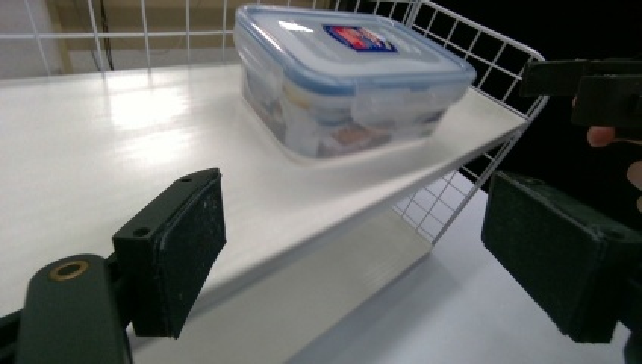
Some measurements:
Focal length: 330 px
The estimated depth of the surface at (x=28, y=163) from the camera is 0.150m.
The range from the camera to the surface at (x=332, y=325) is 0.312m.
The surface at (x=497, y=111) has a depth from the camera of 0.290m.
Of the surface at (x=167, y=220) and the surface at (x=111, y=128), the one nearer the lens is the surface at (x=167, y=220).
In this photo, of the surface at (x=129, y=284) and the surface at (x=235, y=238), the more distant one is the surface at (x=235, y=238).
